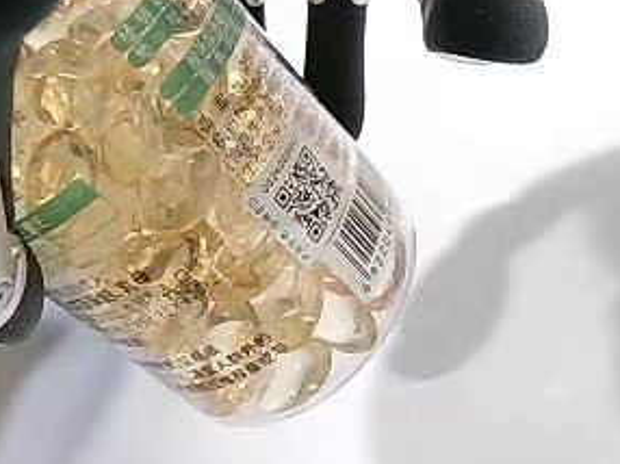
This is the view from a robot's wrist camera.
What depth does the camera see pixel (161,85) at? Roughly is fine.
9 cm
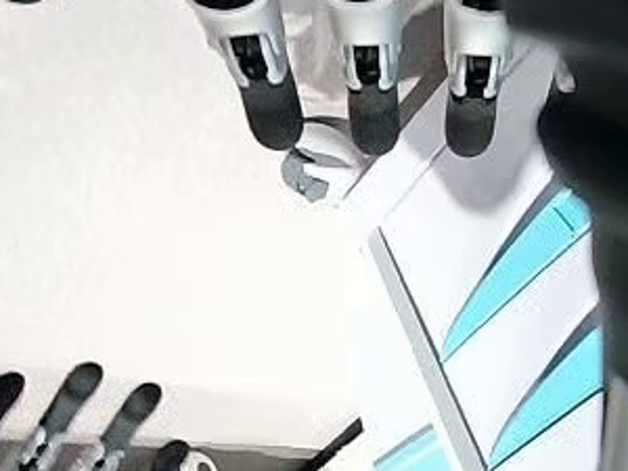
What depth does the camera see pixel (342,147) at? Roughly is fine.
84 cm
